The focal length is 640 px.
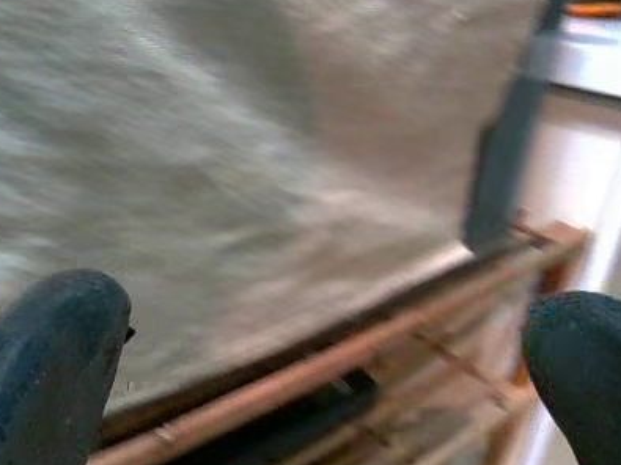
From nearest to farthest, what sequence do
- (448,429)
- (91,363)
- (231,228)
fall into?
(91,363)
(231,228)
(448,429)

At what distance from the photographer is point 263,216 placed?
1.075 ft

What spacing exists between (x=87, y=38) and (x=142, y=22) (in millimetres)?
23

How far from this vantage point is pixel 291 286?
1.185ft

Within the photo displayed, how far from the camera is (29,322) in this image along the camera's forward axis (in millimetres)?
75

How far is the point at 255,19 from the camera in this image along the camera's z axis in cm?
28.2

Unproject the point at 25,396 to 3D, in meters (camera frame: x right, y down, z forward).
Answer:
(-0.030, 0.017, 0.064)

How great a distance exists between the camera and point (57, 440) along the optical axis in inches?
2.96

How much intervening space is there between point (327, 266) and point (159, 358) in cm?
11.5

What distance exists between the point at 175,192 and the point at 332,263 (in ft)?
0.405

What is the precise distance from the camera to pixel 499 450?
74.7cm

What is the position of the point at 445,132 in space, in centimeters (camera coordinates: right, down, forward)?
(8.6, -6.3, 41.4)

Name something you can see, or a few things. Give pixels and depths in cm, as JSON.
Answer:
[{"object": "wooden rack", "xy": [373, 399], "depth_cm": 64.8}, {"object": "cloth", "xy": [233, 85], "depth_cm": 28.8}]

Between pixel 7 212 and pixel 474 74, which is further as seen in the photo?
pixel 474 74

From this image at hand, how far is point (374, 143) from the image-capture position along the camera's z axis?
369 millimetres

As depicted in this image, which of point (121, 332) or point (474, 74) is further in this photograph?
point (474, 74)

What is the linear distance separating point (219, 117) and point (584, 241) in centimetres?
46.8

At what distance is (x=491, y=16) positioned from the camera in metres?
0.386
